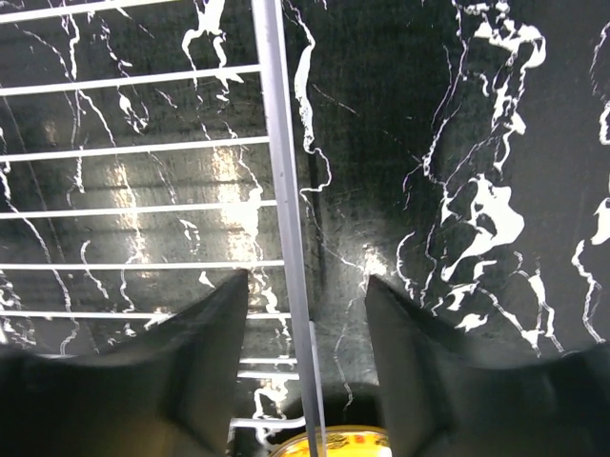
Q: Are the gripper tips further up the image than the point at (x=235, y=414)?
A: Yes.
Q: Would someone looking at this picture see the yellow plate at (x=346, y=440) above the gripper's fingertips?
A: No.
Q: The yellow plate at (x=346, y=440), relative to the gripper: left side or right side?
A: Right, that's it.
